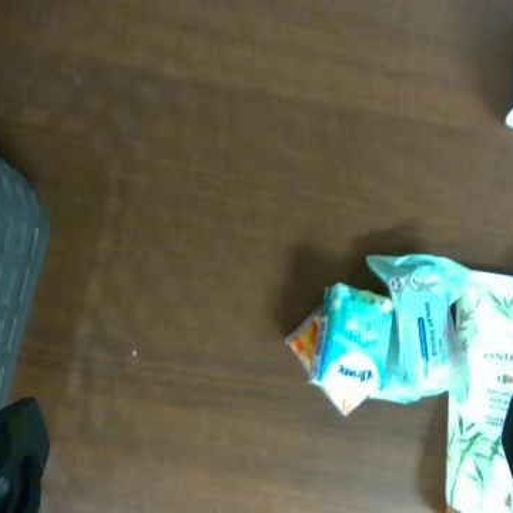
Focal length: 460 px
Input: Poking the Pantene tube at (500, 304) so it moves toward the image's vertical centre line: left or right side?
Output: Right.
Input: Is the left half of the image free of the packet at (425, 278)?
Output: Yes.
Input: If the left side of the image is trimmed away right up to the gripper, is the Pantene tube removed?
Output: No.
